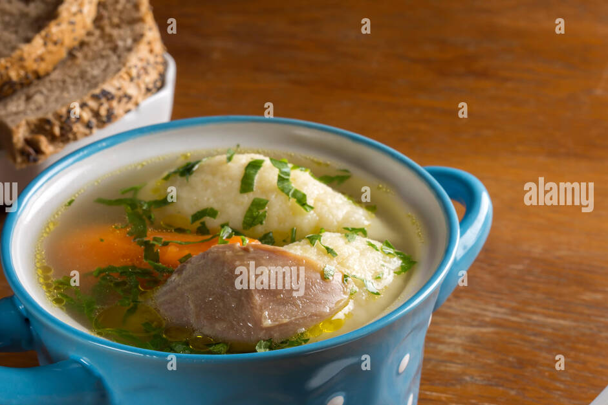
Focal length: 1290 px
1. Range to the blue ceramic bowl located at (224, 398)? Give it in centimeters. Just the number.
36.2
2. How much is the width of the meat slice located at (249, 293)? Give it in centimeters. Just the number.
2.9
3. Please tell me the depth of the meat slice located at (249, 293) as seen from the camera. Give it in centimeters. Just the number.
37.6
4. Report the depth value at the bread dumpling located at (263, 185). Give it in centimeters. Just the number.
41.7
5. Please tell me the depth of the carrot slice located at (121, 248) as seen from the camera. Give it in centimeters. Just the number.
41.6
